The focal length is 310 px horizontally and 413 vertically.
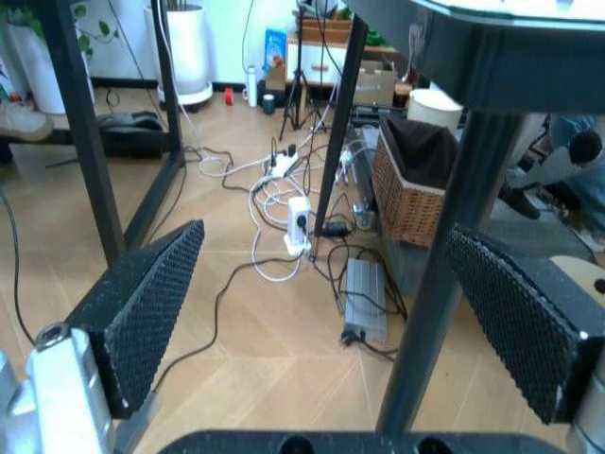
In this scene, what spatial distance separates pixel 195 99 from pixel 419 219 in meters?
1.738

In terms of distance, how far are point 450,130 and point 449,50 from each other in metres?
1.348

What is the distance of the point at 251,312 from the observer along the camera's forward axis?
105.6 cm

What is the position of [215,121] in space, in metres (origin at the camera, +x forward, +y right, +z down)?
(2.170, -0.618, -0.575)

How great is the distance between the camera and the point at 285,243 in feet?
4.298

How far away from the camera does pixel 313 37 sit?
2.167 metres

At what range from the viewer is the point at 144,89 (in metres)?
2.478

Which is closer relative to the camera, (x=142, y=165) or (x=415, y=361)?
(x=415, y=361)

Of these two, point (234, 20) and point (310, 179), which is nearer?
point (310, 179)

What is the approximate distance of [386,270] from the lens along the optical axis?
1226mm

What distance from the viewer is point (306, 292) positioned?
1133 millimetres

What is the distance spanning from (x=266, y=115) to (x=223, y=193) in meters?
0.905

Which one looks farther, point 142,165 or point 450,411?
point 142,165

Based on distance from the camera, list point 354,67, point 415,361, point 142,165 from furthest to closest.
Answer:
point 142,165 > point 354,67 > point 415,361

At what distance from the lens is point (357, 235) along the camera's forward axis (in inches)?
54.43

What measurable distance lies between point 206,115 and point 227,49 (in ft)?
1.674

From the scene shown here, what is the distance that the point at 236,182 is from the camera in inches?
64.04

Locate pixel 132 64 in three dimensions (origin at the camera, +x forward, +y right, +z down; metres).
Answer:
(2.396, -1.337, -0.975)

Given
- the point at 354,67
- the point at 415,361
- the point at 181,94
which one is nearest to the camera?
the point at 415,361

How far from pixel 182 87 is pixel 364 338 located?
181.5cm

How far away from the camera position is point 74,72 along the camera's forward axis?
784mm

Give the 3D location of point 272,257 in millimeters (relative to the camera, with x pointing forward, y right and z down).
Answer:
(1247, -119, 86)

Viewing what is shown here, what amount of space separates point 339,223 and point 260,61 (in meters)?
1.580
